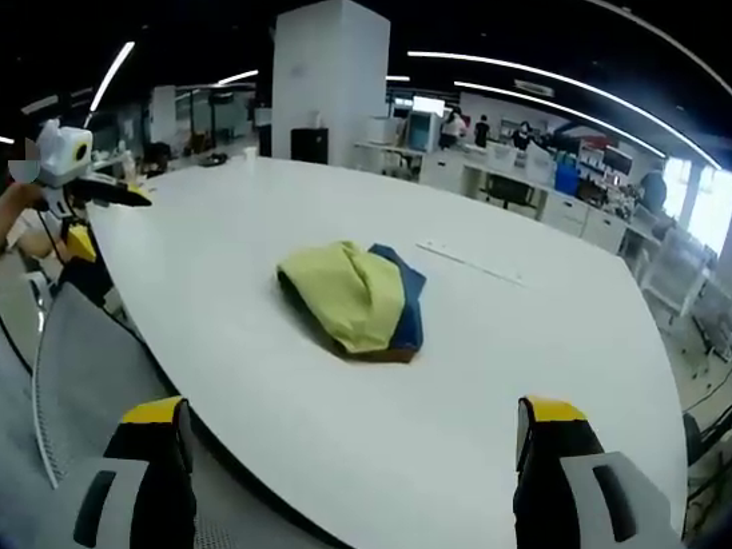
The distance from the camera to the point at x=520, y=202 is 2.88m.
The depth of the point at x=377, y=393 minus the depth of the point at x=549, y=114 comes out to -5.00m.
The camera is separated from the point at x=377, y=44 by 2.62m.
